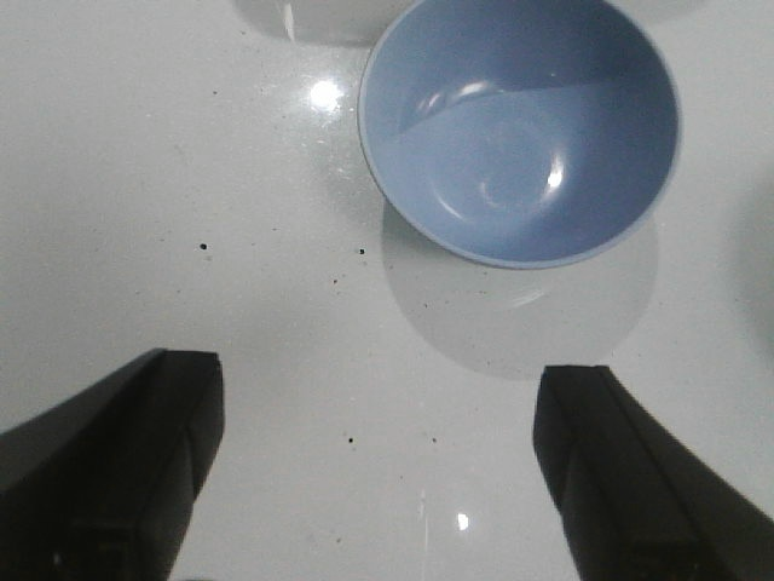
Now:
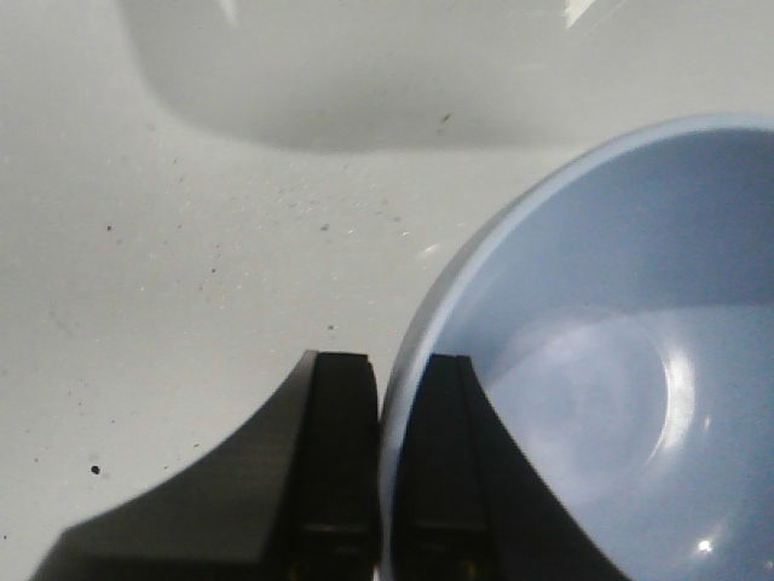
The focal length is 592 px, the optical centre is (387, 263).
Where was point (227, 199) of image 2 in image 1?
[303, 70]
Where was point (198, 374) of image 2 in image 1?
[284, 183]
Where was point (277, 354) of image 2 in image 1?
[338, 169]
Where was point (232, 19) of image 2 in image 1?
out of view
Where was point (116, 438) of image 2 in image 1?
[228, 226]
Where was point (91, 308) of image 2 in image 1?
[212, 141]
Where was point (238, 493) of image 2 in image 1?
on the gripper
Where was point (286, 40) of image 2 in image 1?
out of view
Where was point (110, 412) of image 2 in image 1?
[224, 208]
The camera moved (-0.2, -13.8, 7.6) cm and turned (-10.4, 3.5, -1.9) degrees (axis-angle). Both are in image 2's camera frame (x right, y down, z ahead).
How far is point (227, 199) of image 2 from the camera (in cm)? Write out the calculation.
Same point in image 1: (303, 70)
Lens distortion: small
Corrected for the turn = (303, 70) rotated by (10.4, -3.5, 1.9) degrees = (266, -65)
Shift in y = -65 - 199 = -264 px
Pixels from centre = -65 - 263 = -328 px
Depth = (focal length * move down - pixels from centre * move ahead) / shift = (592 * (-13.8) - (-328) * 7.6) / (-264) = (-8169.6 - (-2492.8)) / (-264) = -5676.8 / (-264) = 21.5 cm
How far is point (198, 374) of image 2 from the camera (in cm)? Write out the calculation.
Same point in image 1: (284, 183)
Lens distortion: small
Corrected for the turn = (284, 183) rotated by (10.4, -3.5, 1.9) degrees = (246, 63)
Shift in y = 63 - 374 = -311 px
Pixels from centre = 63 - 263 = -200 px
Depth = (focal length * move down - pixels from centre * move ahead) / shift = (592 * (-13.8) - (-200) * 7.6) / (-311) = (-8169.6 - (-1520)) / (-311) = -6649.6 / (-311) = 21.4 cm
